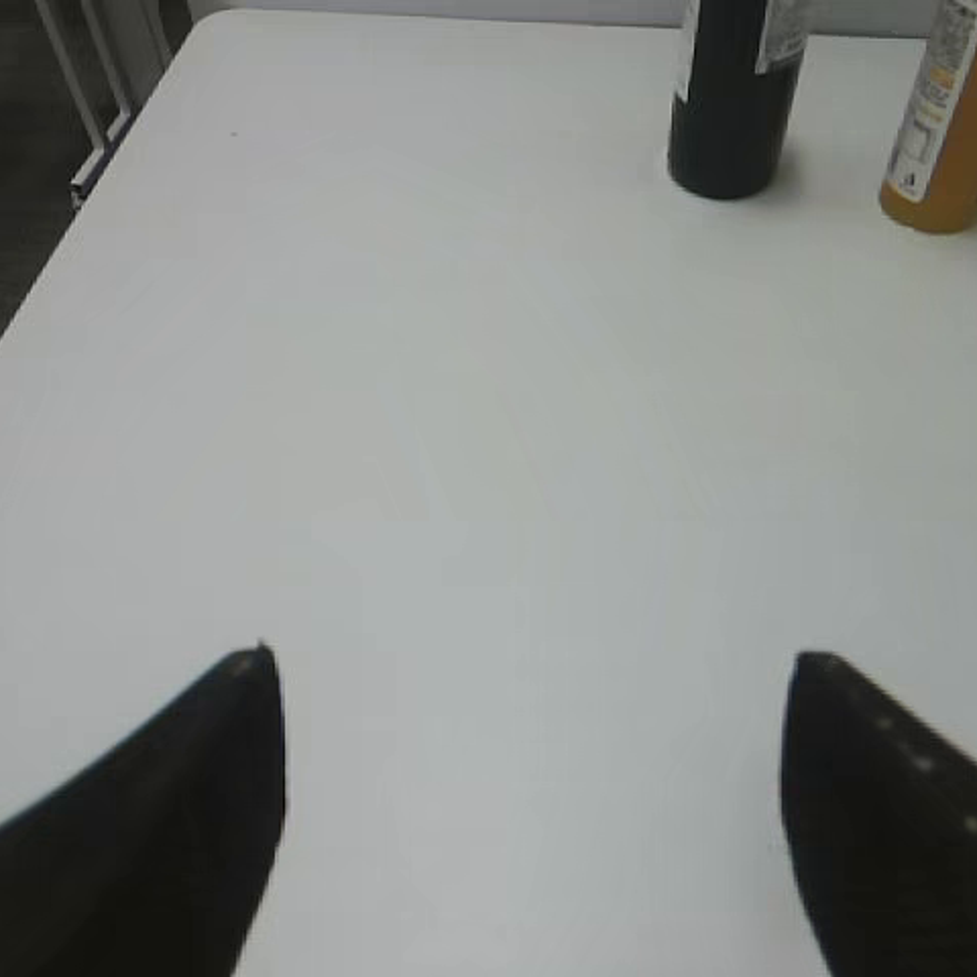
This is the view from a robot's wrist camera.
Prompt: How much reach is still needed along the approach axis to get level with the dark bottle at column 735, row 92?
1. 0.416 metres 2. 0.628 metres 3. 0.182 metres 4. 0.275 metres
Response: 1.

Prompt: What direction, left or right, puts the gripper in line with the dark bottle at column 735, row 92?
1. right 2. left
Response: 1.

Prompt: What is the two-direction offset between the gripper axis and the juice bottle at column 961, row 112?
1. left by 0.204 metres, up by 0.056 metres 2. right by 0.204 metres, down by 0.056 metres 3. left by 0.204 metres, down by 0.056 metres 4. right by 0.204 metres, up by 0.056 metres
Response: 4.

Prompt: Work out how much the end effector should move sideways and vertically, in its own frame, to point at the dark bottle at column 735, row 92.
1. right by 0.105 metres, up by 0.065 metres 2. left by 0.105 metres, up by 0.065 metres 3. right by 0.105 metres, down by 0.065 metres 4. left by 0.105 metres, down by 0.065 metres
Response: 1.

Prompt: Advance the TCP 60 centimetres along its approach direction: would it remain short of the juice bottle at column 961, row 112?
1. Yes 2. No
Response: 2.

